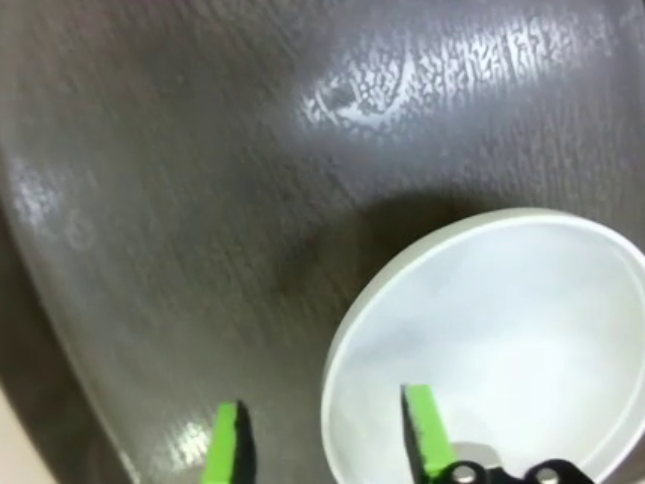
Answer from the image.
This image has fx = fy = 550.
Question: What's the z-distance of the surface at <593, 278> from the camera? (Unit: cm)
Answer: About 17.5cm

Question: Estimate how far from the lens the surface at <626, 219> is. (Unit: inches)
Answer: About 8.0in

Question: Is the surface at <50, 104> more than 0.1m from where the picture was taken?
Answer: Yes

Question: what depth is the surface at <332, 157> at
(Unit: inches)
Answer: About 6.8in

